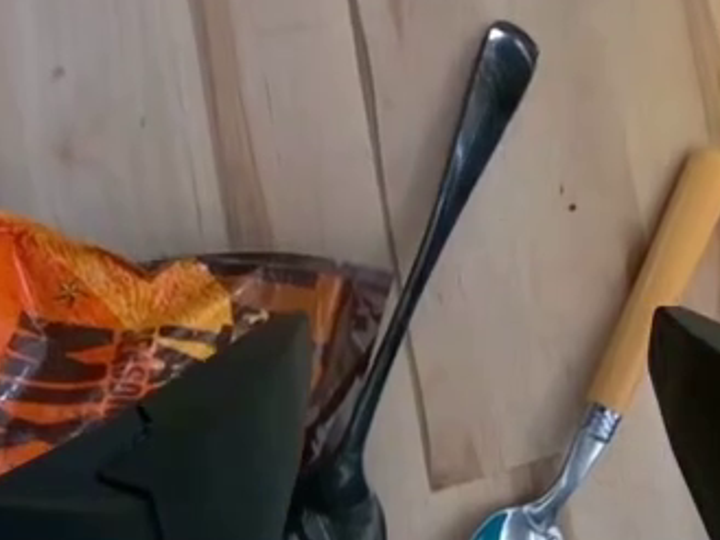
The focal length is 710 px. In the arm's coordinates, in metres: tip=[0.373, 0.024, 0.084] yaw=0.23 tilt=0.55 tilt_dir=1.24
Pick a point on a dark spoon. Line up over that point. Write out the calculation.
Dark spoon: pixel (430, 252)
Spot straight below the gripper: (367, 328)
Gap right in the picture ≈ 0.019 m
Gap up in the picture ≈ 0.021 m
Picture right, in the arm's axes = (cos(yaw), sin(yaw)) = (cos(0.23), sin(0.23)) = (0.974, 0.228)
Picture up, in the arm's axes = (-sin(yaw), cos(yaw)) = (-0.228, 0.974)
Move = gap right · picture right + gap up · picture up = 0.019 · (0.974, 0.228) + 0.021 · (-0.228, 0.974) = (0.014, 0.025) m
Goal = tip + move = (0.373, 0.024) + (0.014, 0.025) = (0.387, 0.049) m
Length of the move = √(0.014² + 0.025²) = 0.029 m
Lined up already (within 0.02 m)? 0.029 ≥ 0.02, so no
